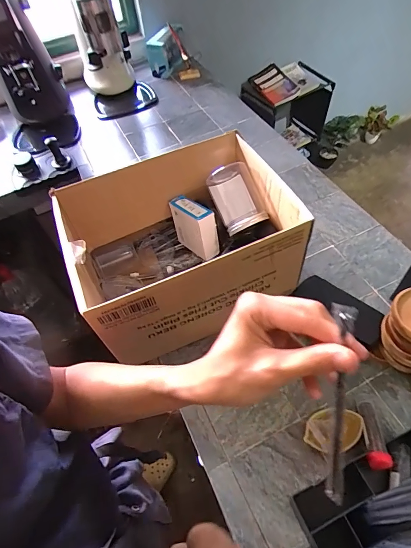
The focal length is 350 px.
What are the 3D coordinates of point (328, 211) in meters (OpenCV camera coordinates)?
(0.339, -0.172, 0.956)

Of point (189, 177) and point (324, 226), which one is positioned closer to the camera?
point (189, 177)

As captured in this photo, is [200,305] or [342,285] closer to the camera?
[200,305]

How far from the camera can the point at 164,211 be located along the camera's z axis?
0.794 m

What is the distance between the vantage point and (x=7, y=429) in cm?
30.2

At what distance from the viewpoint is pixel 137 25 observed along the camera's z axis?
162.8 cm

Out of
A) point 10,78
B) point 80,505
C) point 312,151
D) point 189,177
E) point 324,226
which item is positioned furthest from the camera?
point 312,151

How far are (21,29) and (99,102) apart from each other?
0.352 m

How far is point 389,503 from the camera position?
1.396 ft

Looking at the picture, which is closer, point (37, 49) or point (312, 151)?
point (37, 49)

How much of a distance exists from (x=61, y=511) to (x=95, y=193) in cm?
54.1

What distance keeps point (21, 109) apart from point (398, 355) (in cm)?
139.0

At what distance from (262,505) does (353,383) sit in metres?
0.267

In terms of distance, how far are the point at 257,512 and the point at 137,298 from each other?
1.289 ft

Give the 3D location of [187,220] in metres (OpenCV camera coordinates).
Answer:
(-0.038, -0.116, 0.753)

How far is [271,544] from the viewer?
20.77 inches

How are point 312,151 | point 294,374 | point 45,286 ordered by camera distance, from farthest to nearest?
point 312,151 > point 45,286 > point 294,374

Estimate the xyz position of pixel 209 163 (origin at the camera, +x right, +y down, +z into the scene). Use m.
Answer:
(0.008, -0.244, 0.765)

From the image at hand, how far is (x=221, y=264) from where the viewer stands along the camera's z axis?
0.548 meters

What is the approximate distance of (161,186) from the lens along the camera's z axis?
75.0cm

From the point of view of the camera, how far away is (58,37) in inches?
55.50

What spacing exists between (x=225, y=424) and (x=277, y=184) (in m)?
0.455

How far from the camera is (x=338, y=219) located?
36.96 inches
